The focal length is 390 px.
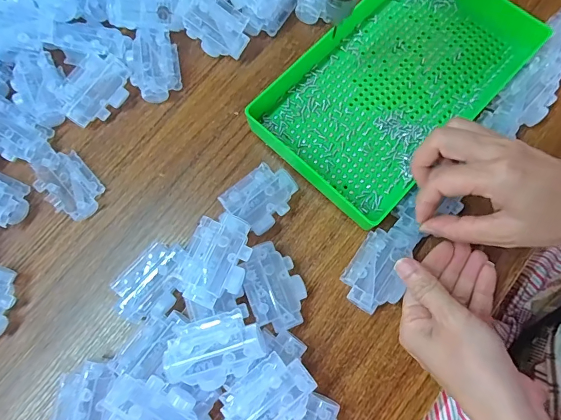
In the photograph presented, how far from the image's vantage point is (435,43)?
1.224 feet

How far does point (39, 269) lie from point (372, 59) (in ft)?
1.171

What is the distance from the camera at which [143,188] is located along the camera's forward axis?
0.356m

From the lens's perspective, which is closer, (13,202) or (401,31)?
(13,202)

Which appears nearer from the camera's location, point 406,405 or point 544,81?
point 406,405

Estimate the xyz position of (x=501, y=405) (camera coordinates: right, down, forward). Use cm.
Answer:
(12.8, 11.4, 22.6)

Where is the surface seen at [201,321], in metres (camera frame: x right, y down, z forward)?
(-0.059, 0.084, 0.293)

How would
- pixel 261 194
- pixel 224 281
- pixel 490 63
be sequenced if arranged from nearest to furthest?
pixel 224 281 < pixel 261 194 < pixel 490 63

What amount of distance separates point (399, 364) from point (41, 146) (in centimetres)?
36.1

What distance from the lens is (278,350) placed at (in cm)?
29.2

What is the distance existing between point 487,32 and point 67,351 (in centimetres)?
47.7

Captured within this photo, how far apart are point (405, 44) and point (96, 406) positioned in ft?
1.329

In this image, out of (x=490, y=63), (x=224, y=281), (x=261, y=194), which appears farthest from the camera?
(x=490, y=63)

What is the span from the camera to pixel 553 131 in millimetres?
364

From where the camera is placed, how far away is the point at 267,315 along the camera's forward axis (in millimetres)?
303

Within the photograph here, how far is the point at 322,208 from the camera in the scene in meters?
0.350

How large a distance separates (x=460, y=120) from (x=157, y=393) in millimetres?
289

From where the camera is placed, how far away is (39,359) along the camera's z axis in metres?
0.318

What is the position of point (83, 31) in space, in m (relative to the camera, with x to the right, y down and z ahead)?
(-0.185, -0.168, 0.367)

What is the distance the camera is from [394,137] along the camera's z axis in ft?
1.145

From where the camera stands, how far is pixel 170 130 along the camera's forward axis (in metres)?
0.369

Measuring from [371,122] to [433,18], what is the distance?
13.0 centimetres

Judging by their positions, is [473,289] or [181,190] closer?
[473,289]
